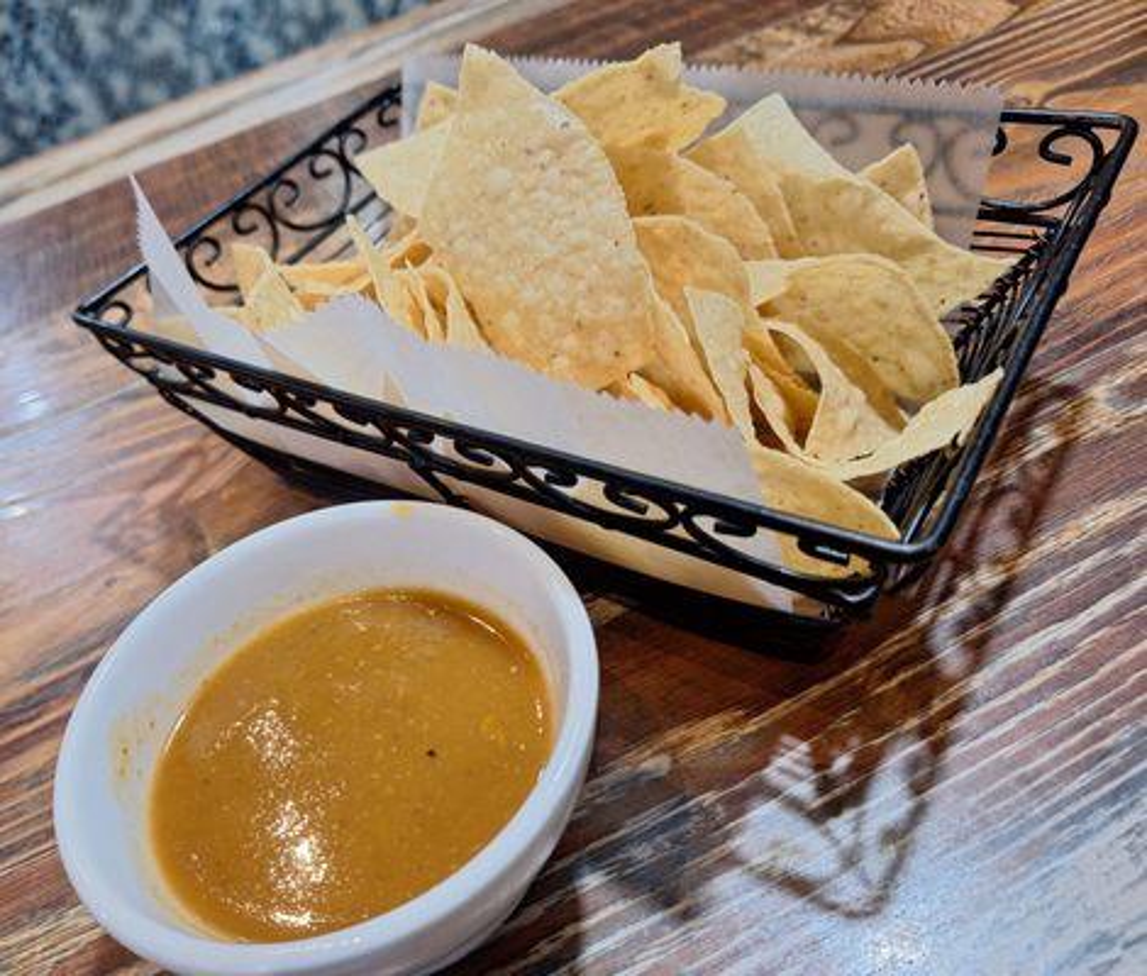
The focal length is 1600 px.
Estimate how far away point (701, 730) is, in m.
0.348
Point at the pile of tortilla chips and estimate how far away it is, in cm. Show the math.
Pixel: (669, 272)
Edge pixels: (362, 169), (992, 381)
Apparent size = sqrt((992 - 362)^2 + (381 - 169)^2) = 665 px
Real size: about 16.0 cm
Depth = focal length * real size / apparent size = 1600 * 16.0 / 665 = 38.5 cm
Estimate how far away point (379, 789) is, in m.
0.327
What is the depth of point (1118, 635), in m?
0.342
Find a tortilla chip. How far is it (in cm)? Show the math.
Pixel: (538, 230)
Edge pixels: (467, 47), (604, 386)
Apparent size = sqrt((604 - 467)^2 + (386 - 47)^2) = 366 px
Real size: about 8.8 cm
Depth = focal length * real size / apparent size = 1600 * 8.8 / 366 = 38.5 cm
